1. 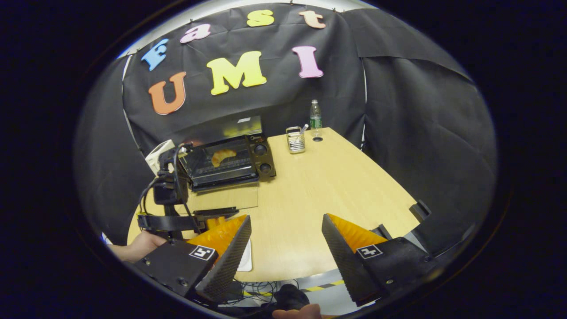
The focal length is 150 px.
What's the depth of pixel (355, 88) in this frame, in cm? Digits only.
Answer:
79.8
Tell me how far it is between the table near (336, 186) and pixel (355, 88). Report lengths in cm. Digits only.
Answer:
86.5
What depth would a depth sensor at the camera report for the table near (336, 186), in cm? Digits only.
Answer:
42.9
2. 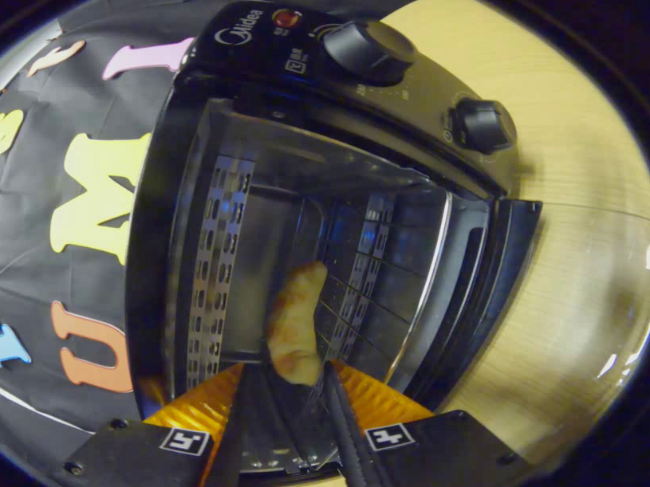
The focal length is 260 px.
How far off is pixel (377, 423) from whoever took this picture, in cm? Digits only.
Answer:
7.5
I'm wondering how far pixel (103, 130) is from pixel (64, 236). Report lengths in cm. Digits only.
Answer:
32.2
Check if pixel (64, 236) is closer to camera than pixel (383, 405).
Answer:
No
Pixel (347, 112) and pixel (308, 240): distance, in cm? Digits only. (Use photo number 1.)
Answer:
95.9
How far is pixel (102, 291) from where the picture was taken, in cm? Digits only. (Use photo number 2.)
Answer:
41.9
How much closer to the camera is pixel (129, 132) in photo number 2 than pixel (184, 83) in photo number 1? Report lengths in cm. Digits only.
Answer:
17.2
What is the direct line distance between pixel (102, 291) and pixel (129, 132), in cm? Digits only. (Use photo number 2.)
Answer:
44.4
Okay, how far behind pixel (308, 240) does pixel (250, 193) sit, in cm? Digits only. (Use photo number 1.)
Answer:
16.6
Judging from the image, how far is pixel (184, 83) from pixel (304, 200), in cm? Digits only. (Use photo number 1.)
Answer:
101.1
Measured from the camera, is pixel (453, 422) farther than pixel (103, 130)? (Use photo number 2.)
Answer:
No
